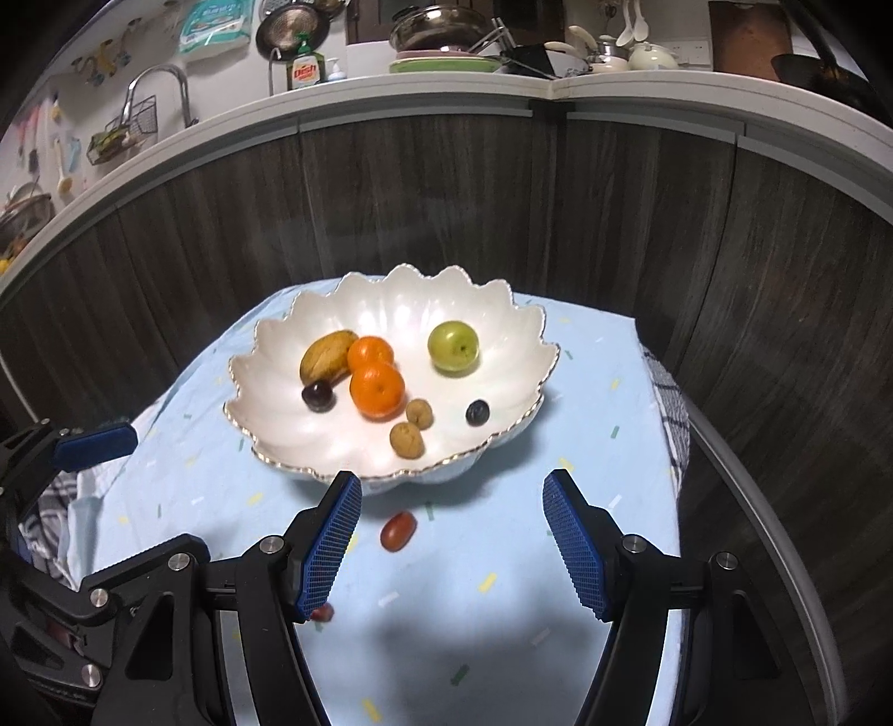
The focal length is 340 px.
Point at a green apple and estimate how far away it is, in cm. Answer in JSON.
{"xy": [454, 346], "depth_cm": 30.9}
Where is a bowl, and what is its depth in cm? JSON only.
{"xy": [401, 306], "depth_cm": 38.7}
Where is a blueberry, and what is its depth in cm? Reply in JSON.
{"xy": [479, 412], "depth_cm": 27.4}
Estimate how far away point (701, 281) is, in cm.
30.1
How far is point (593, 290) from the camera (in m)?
0.530
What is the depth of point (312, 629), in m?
0.163
